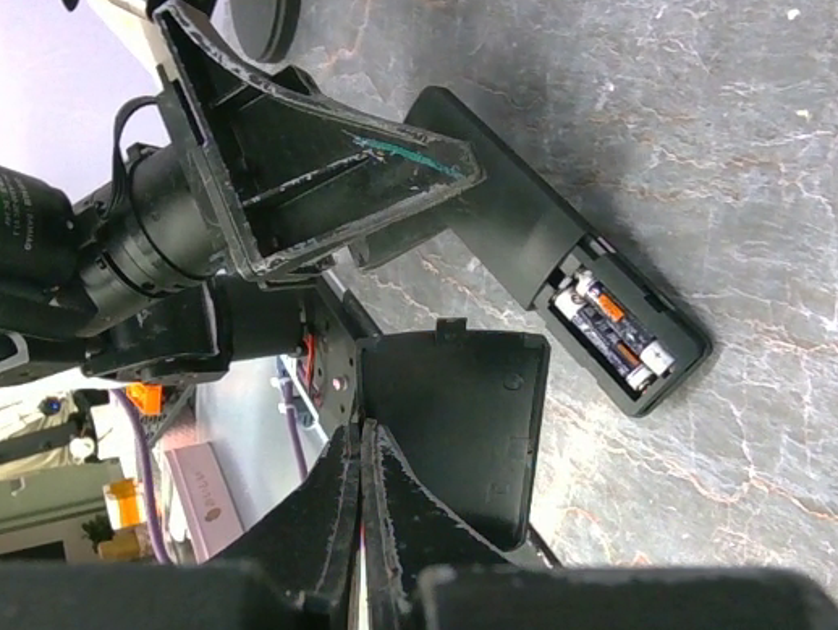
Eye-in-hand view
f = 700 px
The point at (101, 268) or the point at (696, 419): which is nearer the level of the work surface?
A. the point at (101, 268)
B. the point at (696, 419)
B.

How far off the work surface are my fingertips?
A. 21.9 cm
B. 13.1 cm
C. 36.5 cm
B.

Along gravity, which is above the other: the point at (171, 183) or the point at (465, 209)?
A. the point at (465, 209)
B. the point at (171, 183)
B.

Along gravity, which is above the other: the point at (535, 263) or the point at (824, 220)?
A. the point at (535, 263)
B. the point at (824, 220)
A.

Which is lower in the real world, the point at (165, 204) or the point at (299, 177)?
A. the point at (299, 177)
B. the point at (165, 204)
A.

